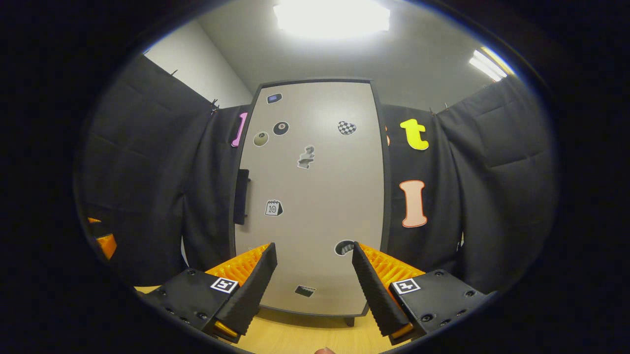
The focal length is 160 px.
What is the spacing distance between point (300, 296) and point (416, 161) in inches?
37.58

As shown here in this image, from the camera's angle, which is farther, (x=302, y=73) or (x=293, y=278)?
(x=302, y=73)

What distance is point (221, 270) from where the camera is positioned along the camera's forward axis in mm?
80

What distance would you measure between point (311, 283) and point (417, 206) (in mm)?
747

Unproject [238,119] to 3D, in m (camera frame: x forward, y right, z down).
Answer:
(0.981, -0.577, -0.514)

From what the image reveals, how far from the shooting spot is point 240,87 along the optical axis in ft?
6.287

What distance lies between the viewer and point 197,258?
0.667 metres

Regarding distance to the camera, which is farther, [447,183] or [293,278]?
[447,183]

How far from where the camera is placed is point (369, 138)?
1.124 ft

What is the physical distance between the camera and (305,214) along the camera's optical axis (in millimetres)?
337

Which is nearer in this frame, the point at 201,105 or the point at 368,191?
the point at 368,191

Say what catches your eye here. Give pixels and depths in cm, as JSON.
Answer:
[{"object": "cabinet door", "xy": [315, 196], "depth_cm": 34.1}]

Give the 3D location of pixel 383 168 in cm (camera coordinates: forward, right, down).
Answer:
(32.5, 15.0, -3.1)

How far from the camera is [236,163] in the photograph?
0.388m

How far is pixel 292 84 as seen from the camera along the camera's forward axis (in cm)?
42.0

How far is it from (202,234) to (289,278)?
775 mm

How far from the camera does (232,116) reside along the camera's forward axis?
100.5 centimetres

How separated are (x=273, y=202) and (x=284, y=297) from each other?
1.000ft
